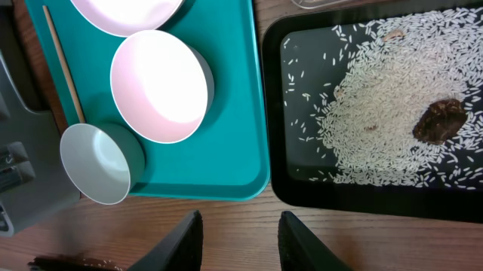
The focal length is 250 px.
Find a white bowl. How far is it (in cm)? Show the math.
Position in the image: (161, 76)
Edge pixels: (114, 57), (204, 116)
Size in pixels = sqrt((204 - 114)^2 + (116 - 57)^2) = 108 px
Actual size: about 11.6 cm
Distance from the camera = focal length * actual size / size in pixels = 250 * 11.6 / 108 = 26.9 cm
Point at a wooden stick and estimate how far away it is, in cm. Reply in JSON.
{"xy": [61, 56], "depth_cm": 34.5}
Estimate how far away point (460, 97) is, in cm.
21.6
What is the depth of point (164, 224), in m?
0.395
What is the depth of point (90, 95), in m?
0.354
